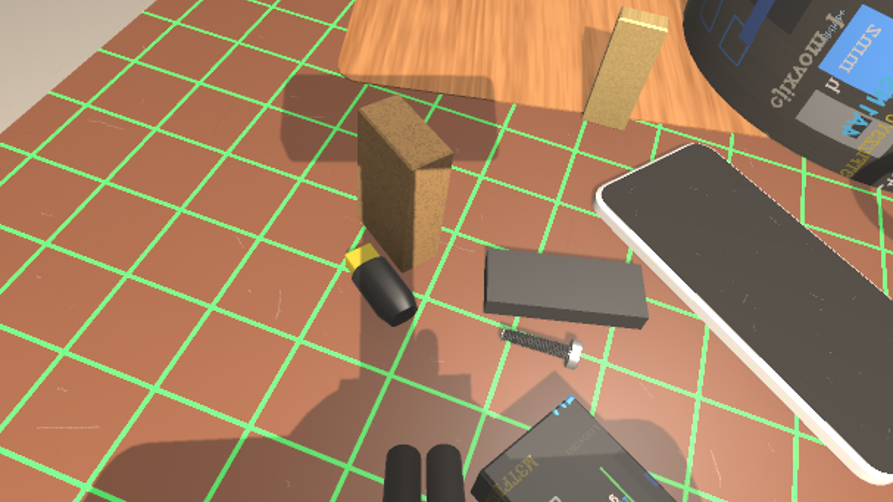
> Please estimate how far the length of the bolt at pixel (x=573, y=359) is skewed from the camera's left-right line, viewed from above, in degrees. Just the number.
15
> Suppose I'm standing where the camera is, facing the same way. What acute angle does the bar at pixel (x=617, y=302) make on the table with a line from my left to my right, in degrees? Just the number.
3
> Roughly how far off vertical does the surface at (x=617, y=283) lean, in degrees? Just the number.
90
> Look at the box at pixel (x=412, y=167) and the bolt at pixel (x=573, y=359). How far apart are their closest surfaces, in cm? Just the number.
4
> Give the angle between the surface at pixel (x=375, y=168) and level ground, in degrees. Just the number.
90
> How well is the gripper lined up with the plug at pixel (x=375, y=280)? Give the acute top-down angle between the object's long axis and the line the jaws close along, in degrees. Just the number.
56
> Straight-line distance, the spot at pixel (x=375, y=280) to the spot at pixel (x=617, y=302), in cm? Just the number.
10
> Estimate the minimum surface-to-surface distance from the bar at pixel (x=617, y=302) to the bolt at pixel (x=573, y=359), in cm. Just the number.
1
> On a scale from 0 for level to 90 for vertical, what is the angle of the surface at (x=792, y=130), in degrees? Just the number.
86
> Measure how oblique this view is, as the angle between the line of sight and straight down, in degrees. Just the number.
38
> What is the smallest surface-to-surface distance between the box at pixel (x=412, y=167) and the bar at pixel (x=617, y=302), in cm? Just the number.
2
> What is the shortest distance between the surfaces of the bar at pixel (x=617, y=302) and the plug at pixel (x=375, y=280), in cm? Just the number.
3
